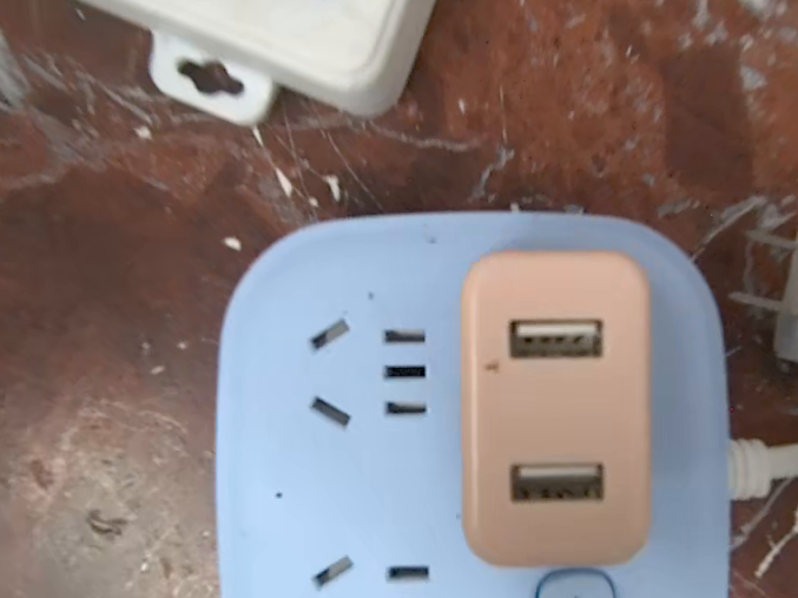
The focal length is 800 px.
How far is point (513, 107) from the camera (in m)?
0.18
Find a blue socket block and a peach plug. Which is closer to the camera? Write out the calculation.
Blue socket block: pixel (384, 488), depth ≈ 15.2 cm
Peach plug: pixel (555, 409), depth ≈ 10.7 cm
Compare the depths: 10.7 < 15.2
Closer: peach plug
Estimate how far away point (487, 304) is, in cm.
10.6
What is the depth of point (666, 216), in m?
0.18
